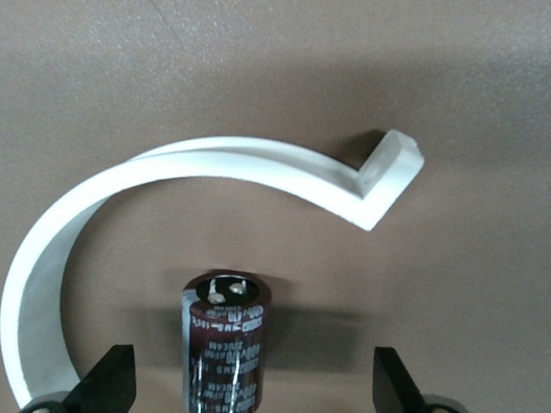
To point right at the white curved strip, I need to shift 8.1 centimeters to the left and 0.8 centimeters up.
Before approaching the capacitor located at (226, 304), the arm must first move 0.7 centimeters to the left and 3.6 centimeters up.
